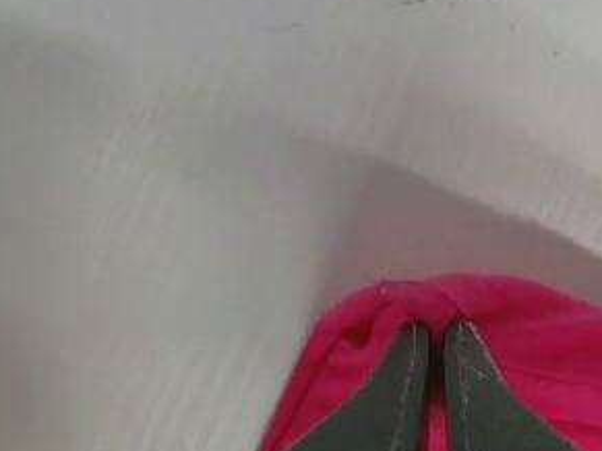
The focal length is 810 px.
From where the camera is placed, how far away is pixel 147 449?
0.760 feet

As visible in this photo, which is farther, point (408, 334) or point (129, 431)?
point (129, 431)

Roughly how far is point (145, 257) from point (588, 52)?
128 millimetres

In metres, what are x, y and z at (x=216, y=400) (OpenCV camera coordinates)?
(-0.022, 0.047, 0.229)

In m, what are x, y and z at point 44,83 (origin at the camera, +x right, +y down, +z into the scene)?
(-0.063, -0.036, 0.222)

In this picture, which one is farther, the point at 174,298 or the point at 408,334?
the point at 174,298

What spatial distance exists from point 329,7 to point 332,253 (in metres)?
0.064

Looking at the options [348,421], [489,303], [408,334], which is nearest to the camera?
[348,421]

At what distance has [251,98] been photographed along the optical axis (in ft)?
0.715

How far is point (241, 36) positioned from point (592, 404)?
5.06 inches

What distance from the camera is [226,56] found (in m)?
0.217

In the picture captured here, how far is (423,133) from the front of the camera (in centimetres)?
21.5

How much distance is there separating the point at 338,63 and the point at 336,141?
0.020m

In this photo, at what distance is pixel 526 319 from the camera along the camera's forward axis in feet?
0.659

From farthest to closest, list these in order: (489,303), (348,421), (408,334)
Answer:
(489,303), (408,334), (348,421)

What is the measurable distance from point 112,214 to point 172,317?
3.1 centimetres

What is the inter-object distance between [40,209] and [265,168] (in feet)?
0.193

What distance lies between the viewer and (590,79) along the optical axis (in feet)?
0.685

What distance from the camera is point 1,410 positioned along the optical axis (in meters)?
0.235

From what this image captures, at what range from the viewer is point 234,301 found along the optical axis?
225 mm

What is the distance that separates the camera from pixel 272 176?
22.0 centimetres

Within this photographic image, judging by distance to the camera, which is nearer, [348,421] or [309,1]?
[348,421]

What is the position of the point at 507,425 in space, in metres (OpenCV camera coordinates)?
(0.024, 0.023, 0.093)
